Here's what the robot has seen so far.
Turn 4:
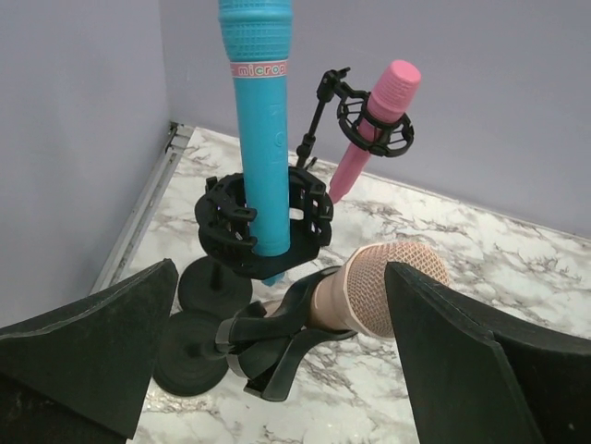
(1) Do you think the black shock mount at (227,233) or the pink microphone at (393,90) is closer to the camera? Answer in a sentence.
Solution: The closer one is the black shock mount.
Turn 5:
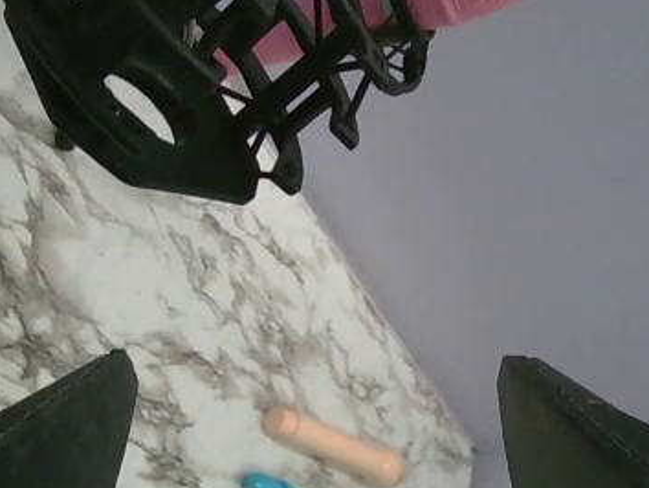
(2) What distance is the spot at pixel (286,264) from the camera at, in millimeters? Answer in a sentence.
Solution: The spot at pixel (286,264) sits about 742 mm away.
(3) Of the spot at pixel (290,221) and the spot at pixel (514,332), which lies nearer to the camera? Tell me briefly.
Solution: Looks like the spot at pixel (290,221).
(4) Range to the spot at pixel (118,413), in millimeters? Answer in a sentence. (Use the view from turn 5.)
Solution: It's about 139 mm away.
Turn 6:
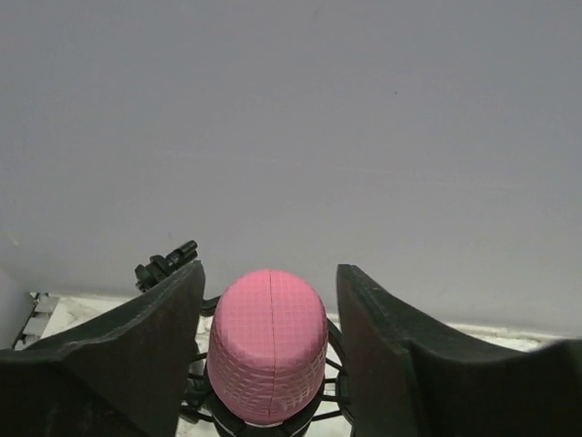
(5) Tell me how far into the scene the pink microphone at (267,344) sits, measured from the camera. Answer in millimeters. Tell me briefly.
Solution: About 113 mm from the camera.
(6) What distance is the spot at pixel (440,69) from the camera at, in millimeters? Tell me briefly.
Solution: Roughly 236 mm.
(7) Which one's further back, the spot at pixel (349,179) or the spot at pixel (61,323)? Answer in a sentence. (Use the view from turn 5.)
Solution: The spot at pixel (349,179) lies farther out.
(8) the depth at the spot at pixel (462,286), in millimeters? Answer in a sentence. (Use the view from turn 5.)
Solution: I'd say 843 mm.
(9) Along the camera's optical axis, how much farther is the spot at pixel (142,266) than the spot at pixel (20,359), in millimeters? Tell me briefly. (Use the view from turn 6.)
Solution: Around 149 mm deeper.
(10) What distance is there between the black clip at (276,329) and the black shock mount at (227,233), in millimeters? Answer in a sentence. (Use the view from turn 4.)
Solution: It comes to 72 mm.
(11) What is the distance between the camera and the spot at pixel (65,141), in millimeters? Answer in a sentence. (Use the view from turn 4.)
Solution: That's 387 mm.
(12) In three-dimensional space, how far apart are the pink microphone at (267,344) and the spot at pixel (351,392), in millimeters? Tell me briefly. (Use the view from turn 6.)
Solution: Somewhere around 32 mm.
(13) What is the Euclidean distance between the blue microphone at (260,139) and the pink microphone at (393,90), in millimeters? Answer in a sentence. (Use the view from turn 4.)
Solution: It's about 208 mm.
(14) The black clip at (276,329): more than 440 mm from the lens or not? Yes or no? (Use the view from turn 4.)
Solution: No
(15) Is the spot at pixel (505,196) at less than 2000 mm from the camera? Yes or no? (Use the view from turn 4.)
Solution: Yes
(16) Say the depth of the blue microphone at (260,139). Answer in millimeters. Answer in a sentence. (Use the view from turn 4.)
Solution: I'd say 239 mm.
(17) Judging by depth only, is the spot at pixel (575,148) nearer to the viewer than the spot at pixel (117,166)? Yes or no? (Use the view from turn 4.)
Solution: No
